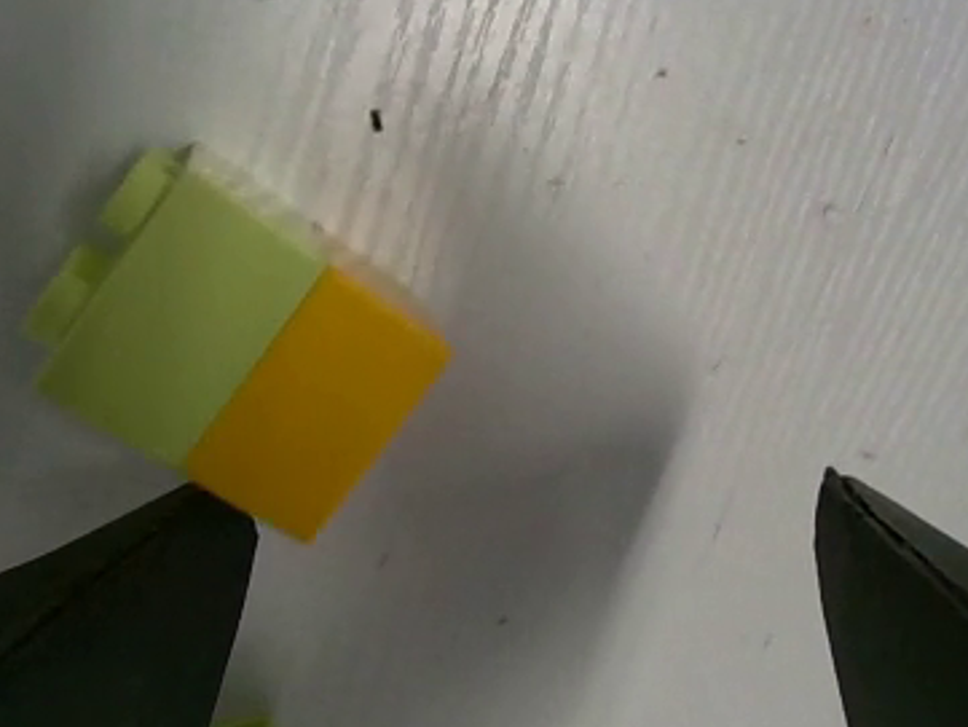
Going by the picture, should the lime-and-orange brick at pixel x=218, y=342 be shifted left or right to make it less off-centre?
right
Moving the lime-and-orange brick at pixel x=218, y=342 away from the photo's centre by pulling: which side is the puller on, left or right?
left
